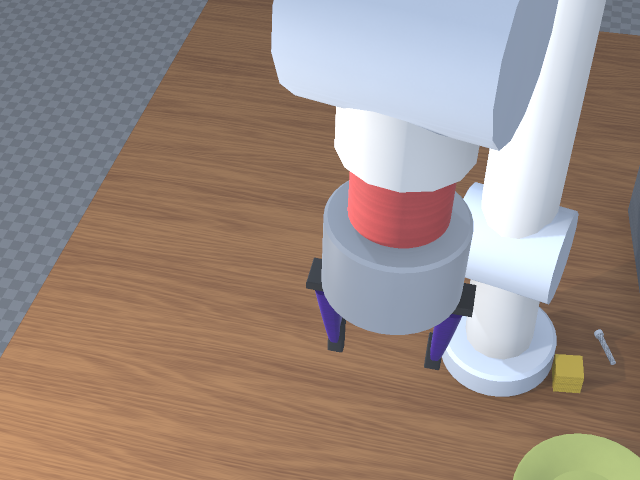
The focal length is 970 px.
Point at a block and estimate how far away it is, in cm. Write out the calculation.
Position in the image: (567, 373)
Endpoints: (568, 355), (568, 391)
Size in the image = 391 − 355 = 36 px
Real size ≈ 3.7 cm
Depth = focal length × real size / size in the image = 970 × 3.7 / 36 = 99.7 cm
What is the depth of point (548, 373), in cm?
102.3
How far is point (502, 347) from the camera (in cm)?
98.1
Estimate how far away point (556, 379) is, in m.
0.991
